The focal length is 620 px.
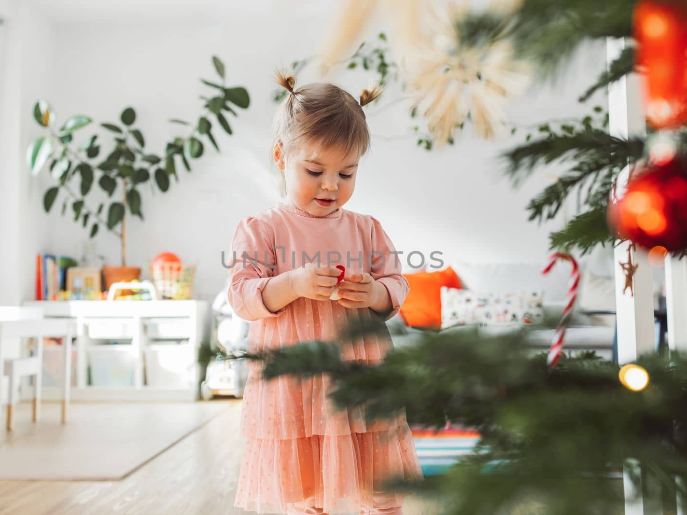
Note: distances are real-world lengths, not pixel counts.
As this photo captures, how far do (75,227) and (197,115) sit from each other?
1.15 m

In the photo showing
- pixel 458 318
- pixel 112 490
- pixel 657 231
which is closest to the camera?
pixel 657 231

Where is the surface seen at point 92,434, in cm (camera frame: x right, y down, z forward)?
(-105, 74, 257)

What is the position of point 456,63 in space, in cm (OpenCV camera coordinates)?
(4, -7, 24)

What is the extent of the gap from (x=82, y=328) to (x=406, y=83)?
3.82 m

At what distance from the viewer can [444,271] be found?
12.8ft

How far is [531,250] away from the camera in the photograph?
4179 mm

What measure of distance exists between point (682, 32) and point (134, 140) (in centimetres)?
440

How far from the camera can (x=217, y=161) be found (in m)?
4.31

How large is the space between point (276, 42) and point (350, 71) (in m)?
0.55

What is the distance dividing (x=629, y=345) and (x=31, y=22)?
13.9 ft

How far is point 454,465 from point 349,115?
921 millimetres

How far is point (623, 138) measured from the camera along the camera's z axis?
13.1 inches

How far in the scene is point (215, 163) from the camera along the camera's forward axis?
4310mm

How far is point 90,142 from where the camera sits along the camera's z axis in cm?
396

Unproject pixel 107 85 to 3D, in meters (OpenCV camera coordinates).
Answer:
(-1.67, -1.22, 4.36)

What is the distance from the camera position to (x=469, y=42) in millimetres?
229

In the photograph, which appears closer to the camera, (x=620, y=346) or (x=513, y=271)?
(x=620, y=346)

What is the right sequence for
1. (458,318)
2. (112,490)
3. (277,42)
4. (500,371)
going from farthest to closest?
1. (277,42)
2. (458,318)
3. (112,490)
4. (500,371)

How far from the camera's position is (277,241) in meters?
1.14

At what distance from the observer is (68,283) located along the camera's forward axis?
401 cm

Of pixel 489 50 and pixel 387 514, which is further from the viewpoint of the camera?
pixel 387 514
